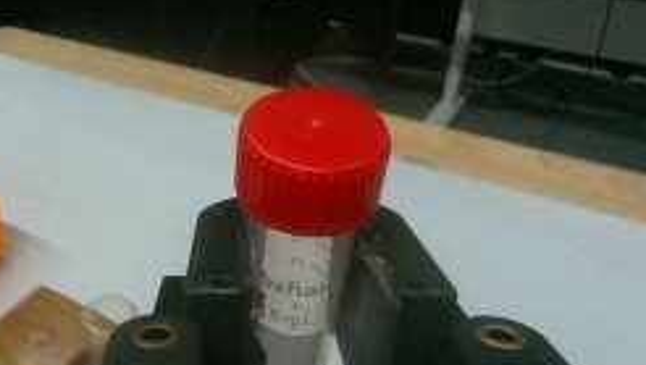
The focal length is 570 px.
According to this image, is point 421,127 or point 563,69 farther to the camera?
point 563,69

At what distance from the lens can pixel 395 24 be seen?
169.4 cm

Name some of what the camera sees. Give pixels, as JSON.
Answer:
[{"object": "red-capped tube", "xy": [305, 258]}]

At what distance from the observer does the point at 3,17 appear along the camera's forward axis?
4.843 feet

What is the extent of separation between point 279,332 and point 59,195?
0.33 metres

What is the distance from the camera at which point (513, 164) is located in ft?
1.55

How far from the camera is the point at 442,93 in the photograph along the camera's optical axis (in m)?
1.93

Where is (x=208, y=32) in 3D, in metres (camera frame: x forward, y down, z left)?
(1.605, -0.421, 0.326)

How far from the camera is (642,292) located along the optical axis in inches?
13.19

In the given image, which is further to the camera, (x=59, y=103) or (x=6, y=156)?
(x=59, y=103)

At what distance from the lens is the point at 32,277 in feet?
1.00

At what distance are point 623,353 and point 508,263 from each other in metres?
0.07

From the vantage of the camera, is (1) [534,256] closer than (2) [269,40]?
Yes

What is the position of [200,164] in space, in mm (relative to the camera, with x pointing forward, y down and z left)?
(412, -13, 90)

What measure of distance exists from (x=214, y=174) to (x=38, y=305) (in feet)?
0.74

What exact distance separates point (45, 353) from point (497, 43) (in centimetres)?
213.9

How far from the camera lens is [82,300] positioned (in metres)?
0.29

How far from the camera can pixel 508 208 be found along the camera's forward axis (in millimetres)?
392
